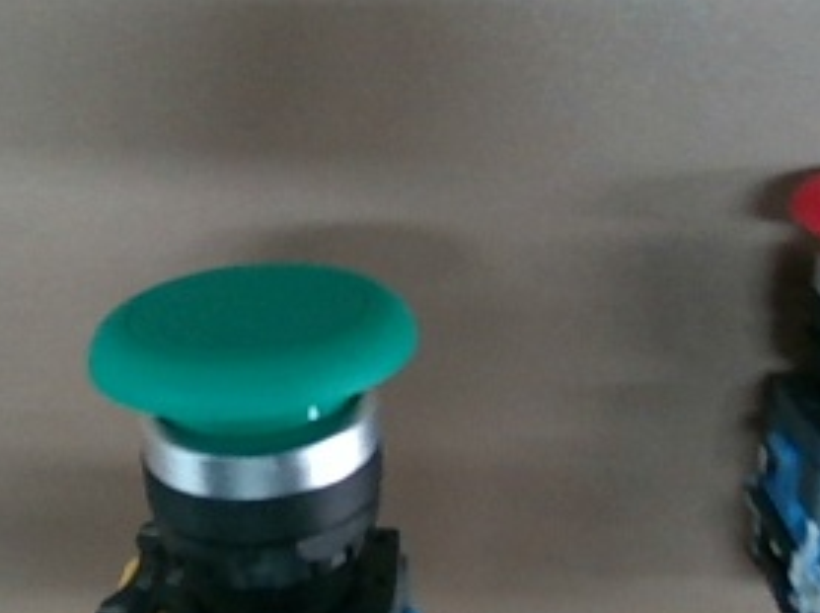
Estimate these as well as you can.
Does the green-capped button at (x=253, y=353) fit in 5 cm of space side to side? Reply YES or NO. YES.
